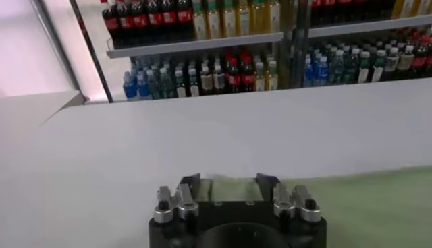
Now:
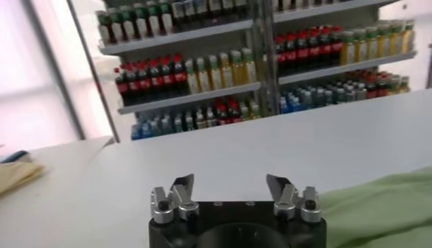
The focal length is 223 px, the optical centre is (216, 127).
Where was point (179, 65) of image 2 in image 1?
[184, 0]
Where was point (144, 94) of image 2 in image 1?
[138, 34]
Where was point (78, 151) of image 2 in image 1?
[24, 112]
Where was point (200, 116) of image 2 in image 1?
[206, 69]
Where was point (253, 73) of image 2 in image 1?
[276, 19]
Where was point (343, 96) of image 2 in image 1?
[383, 60]
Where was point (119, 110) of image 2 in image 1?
[109, 53]
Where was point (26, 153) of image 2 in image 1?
out of view
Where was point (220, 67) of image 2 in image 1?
[236, 7]
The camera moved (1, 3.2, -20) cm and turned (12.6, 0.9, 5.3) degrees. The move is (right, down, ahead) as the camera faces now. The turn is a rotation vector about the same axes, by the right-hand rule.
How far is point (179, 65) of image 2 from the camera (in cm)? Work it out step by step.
Same point in image 1: (184, 0)
Lens distortion: small
Without the rotation = (184, 0) rotated by (-12.6, -0.9, -5.3) degrees = (175, 61)
Disparity in x = 175 − 179 = -4 px, too small to triangulate
Estimated depth ≈ 132.8 cm
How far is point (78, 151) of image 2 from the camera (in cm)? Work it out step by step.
Same point in image 1: (24, 112)
Lens distortion: small
Without the rotation = (24, 112) rotated by (-12.6, -0.9, -5.3) degrees = (16, 180)
Disparity in x = 16 − 78 = -62 px
Pixels from centre = 16 − 216 = -200 px
Depth = (focal length × move right − pixels from centre × move ahead) ÷ disparity = (223 × 1 − (-200) × (-20)) ÷ (-62) = (223 − 4000) ÷ (-62) = -3777 ÷ (-62) = 60.9 cm
